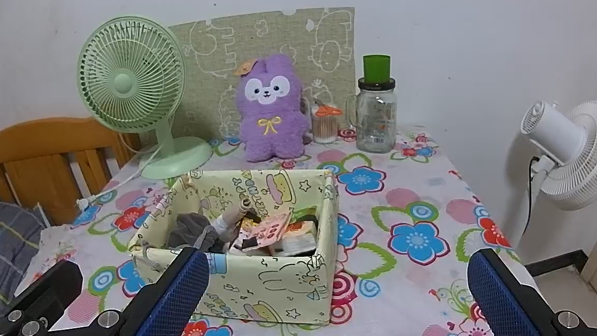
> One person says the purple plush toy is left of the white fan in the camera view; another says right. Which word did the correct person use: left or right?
left
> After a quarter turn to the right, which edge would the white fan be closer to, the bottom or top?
bottom
